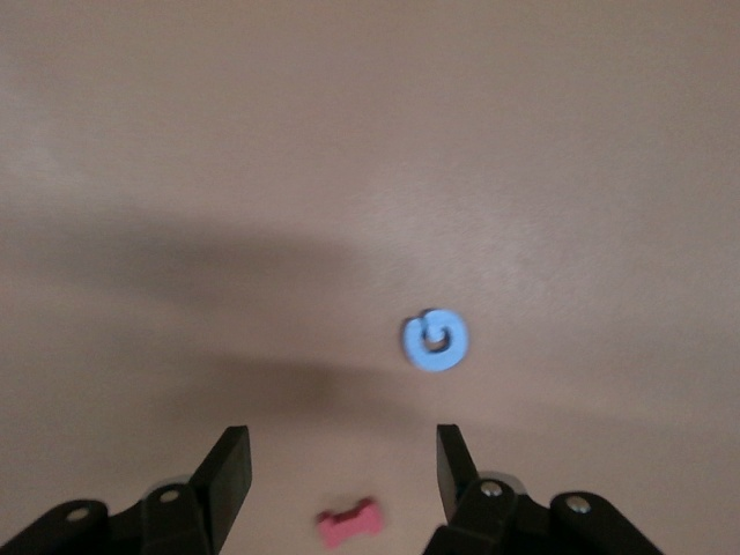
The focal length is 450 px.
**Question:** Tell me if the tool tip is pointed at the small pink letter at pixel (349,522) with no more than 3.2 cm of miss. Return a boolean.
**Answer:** false

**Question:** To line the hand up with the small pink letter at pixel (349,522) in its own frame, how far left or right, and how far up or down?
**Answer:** left: 1 mm, then down: 75 mm

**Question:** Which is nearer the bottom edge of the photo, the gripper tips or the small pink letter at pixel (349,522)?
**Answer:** the small pink letter at pixel (349,522)

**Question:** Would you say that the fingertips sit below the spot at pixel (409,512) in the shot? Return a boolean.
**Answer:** false

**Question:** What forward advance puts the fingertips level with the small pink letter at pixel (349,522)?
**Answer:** 60 mm

